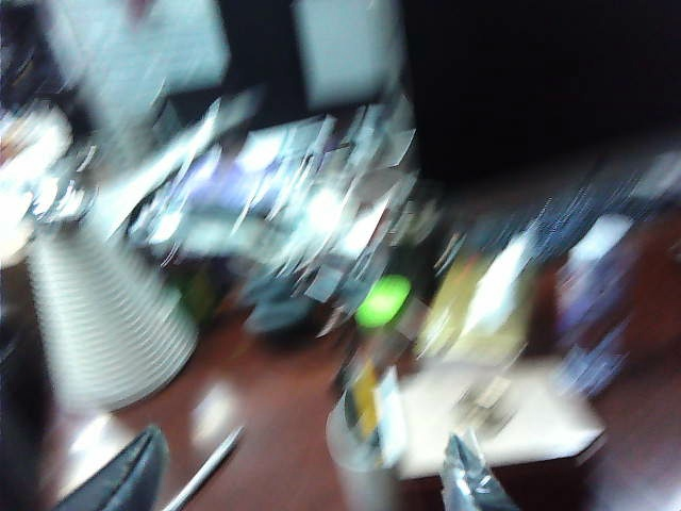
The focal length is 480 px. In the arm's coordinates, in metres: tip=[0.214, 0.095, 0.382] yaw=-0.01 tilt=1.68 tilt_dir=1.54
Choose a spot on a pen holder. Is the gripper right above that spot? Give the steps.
Pen holder: at (368, 451)
Spot straight below the gripper: below the picture
Gap right in the picture ≈ -0.020 m
Gap up in the picture ≈ 0.216 m
Picture right, in the arm's axes = (cos(yaw), sin(yaw)) = (cos(-0.01), sin(-0.01)) = (1.000, -0.010)
Picture up, in the arm's axes = (-sin(yaw), cos(yaw)) = (0.010, 1.000)
Move = gap right × picture right + gap up × picture up = -0.020 × (1.000, -0.010) + 0.216 × (0.010, 1.000) = (-0.018, 0.216) m
Target = tip + move = (0.214, 0.095) + (-0.018, 0.216) = (0.196, 0.311) m
Distance to move = √((-0.018)² + 0.216²) = 0.217 m
Lined up (within 0.02 m)? 0.217 ≥ 0.02, so no
